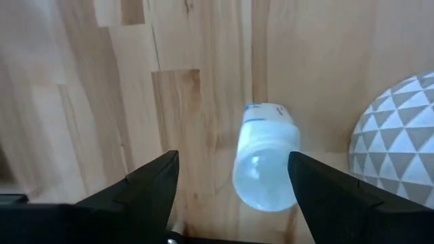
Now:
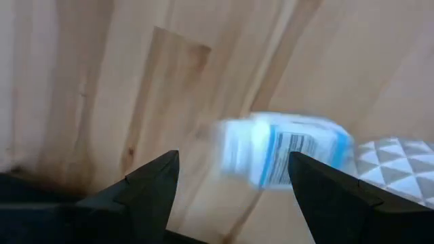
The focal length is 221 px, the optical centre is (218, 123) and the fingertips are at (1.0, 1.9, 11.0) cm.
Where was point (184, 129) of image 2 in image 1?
[206, 145]
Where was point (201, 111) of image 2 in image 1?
[212, 124]
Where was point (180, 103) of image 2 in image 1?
[193, 123]
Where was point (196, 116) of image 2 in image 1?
[211, 130]
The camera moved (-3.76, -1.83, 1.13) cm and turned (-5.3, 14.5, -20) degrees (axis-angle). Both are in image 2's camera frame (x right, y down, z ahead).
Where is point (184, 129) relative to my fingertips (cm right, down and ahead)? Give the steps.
Match in image 1: (206, 145)
Lens distortion: small
Without the rotation = (206, 145) rotated by (5.3, -14.5, 20) degrees = (146, 110)
Disparity in x = 146 - 184 = -38 px
Pixels from centre = 146 - 218 = -72 px
Depth = (focal length * move right - pixels from centre * move ahead) / disparity = (221 * (-3.76) - (-72) * 1.13) / (-38) = (-830.96 - (-81.36)) / (-38) = -749.6 / (-38) = 19.7 cm
Right of the camera = (x - centre x) * depth / focal length = (184 - 218) * 19.7 / 221 = -3.0 cm
Down from the camera = (y - centre y) * depth / focal length = (129 - 123) * 19.7 / 221 = 0.5 cm
From the fingertips = (right, down, depth) - fingertips = (-3.0, 0.5, 19.7) - (1.0, 1.9, 11.0) = (-4.0, -1.4, 8.7) cm
Between the fingers? no
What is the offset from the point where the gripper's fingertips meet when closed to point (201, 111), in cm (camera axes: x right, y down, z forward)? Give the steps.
Match in image 1: (212, 124)
Lens distortion: small
Without the rotation = (212, 124) rotated by (5.3, -14.5, 20) degrees = (159, 91)
Disparity in x = 159 - 201 = -42 px
Pixels from centre = 159 - 218 = -59 px
Depth = (focal length * move right - pixels from centre * move ahead) / disparity = (221 * (-3.76) - (-59) * 1.13) / (-42) = (-830.96 - (-66.67)) / (-42) = -764.29 / (-42) = 18.2 cm
Right of the camera = (x - centre x) * depth / focal length = (201 - 218) * 18.2 / 221 = -1.4 cm
Down from the camera = (y - centre y) * depth / focal length = (111 - 123) * 18.2 / 221 = -1.0 cm
From the fingertips = (right, down, depth) - fingertips = (-1.4, -1.0, 18.2) - (1.0, 1.9, 11.0) = (-2.4, -2.9, 7.2) cm
Between the fingers? no
